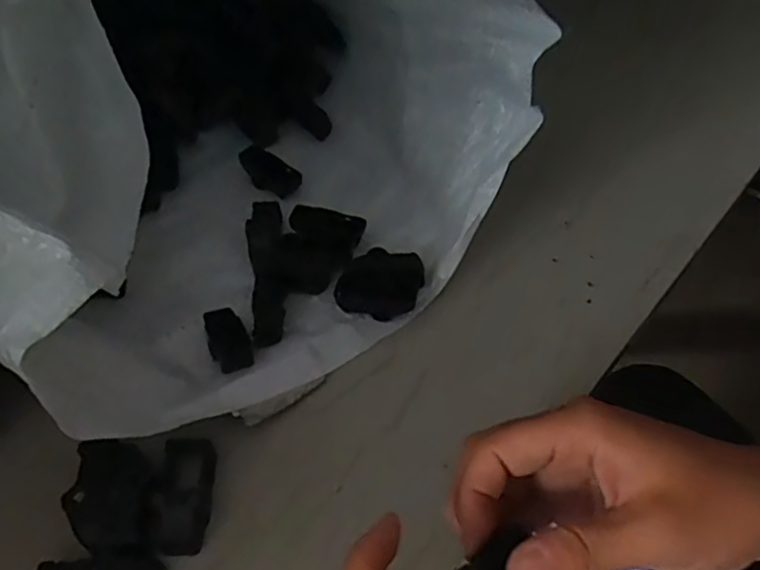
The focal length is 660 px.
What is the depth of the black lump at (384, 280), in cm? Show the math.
Endpoints: (336, 284), (424, 284)
Real span ≈ 5.1 cm
Span in the image = 424 − 336 = 88 px
Depth = focal length × real span ÷ span in the image = 660 × 5.1 ÷ 88 = 38.2 cm
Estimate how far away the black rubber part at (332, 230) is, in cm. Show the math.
Endpoints: (289, 217), (362, 236)
Real span ≈ 4.7 cm
Span in the image = √((362 − 289)² + (236 − 217)²) = 75 px
Depth = focal length × real span ÷ span in the image = 660 × 4.7 ÷ 75 = 41.4 cm
